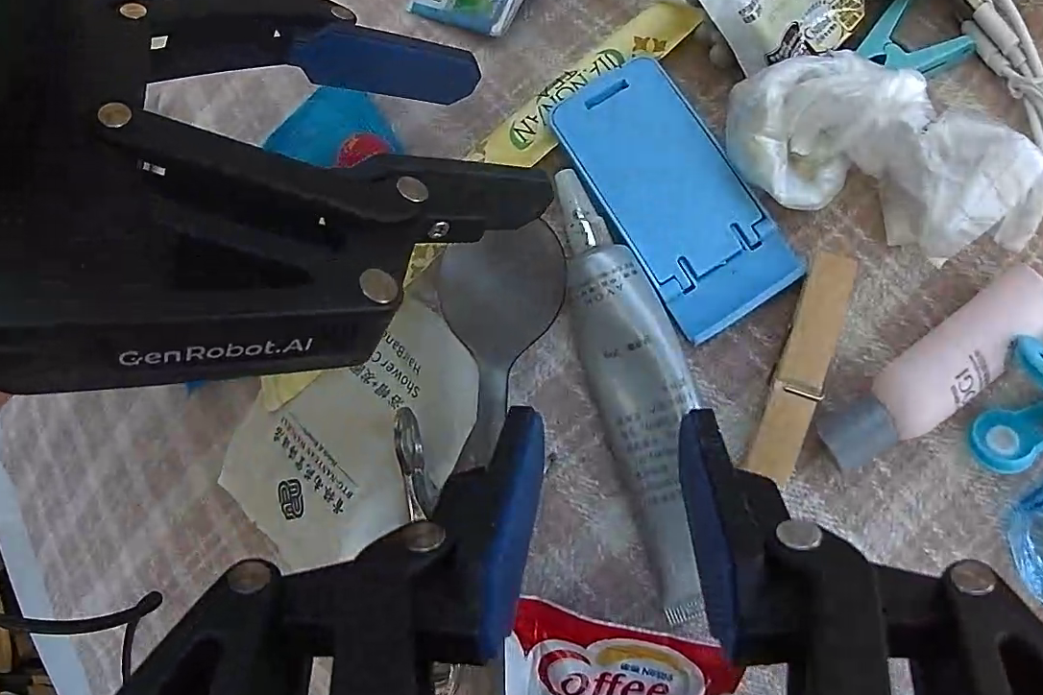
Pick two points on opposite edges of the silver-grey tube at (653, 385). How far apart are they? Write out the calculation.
Physical span ≈ 2.6 cm
Edges: (596, 405), (691, 373)
Apparent span = √((691 − 596)² + (405 − 373)²) = 100 px
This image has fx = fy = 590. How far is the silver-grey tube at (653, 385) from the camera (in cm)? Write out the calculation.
Distance from the camera = focal length × physical span / apparent span = 590 × 2.6 / 100 = 15.3 cm
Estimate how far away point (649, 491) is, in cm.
14.0
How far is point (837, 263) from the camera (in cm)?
14.0
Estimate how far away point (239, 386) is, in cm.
17.8
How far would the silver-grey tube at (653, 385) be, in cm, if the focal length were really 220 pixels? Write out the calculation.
Distance from the camera = focal length × physical span / apparent span = 220 × 2.6 / 100 = 5.7 cm
